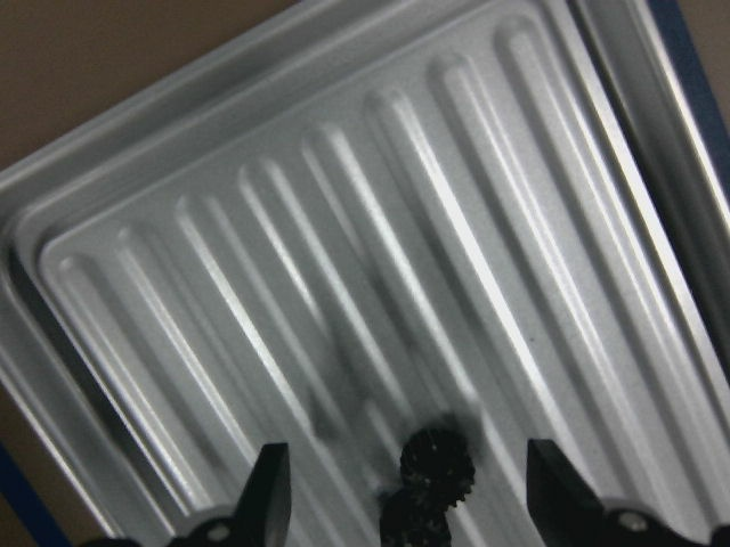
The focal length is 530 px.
What would you say the width of the small black toothed gear @ (437, 466) is? Report lengths in millimetres. Leave out the unit. -> 22
